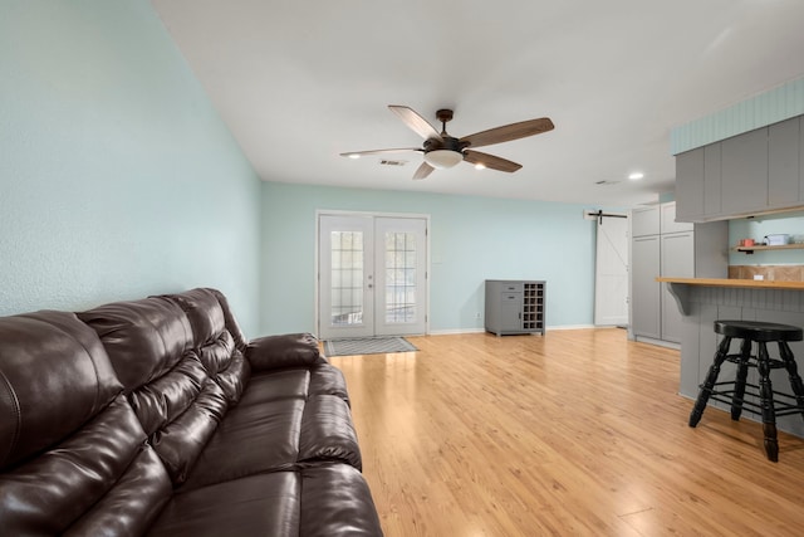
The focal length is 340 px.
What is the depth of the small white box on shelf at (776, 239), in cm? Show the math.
Edge pixels: (763, 239), (790, 239)
Physical span: about 24.3 cm
Span in the image = 790 - 763 = 27 px
Depth = focal length * physical span / span in the image = 340 * 24.3 / 27 = 306.0 cm
